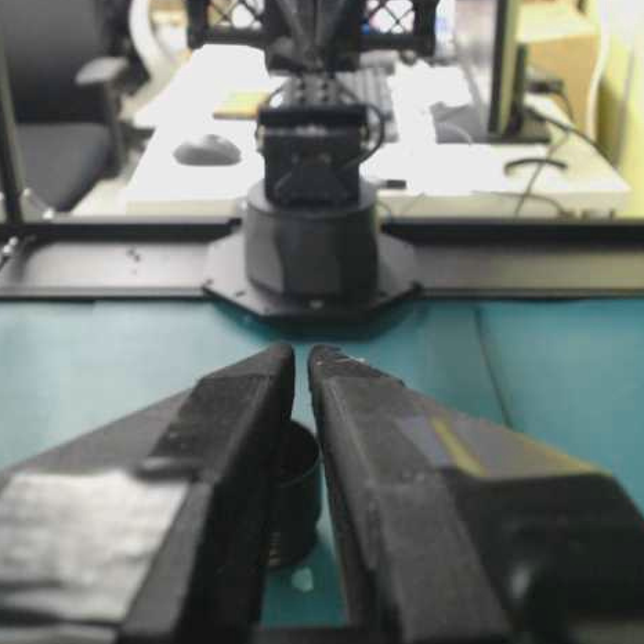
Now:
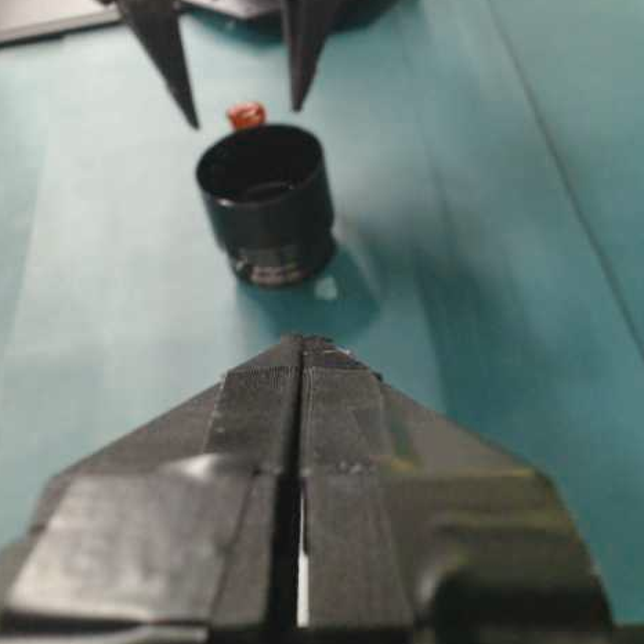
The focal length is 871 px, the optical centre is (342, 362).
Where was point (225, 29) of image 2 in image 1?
[242, 321]
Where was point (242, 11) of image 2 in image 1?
[261, 310]
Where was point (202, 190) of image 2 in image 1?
hidden
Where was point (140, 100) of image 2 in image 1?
[154, 370]
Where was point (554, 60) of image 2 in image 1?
[536, 399]
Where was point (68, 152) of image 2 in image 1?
[78, 406]
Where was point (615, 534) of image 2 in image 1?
out of view
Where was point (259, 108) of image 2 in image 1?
hidden
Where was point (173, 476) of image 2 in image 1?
on the gripper
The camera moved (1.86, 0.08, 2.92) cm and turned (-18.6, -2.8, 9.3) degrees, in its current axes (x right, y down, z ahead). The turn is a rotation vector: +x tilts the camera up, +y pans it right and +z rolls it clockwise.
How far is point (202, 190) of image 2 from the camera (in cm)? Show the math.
Match in image 1: hidden, so can't triangulate
Estimated depth ~ 45.9 cm
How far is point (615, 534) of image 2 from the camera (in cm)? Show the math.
Match in image 1: out of view, so can't triangulate
Estimated depth ~ 36.2 cm
